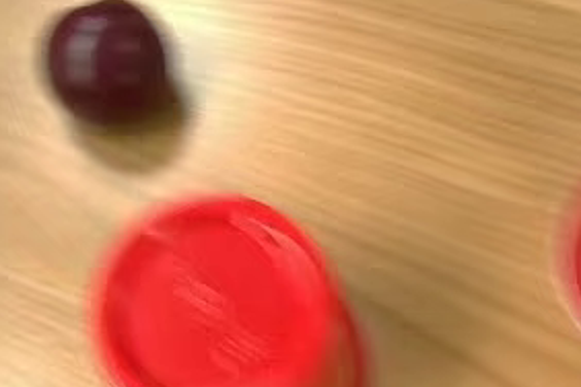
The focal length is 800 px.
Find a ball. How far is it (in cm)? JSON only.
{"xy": [110, 56], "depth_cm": 30.7}
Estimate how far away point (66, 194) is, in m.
0.34
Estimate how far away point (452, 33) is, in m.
0.35
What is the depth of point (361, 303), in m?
0.32
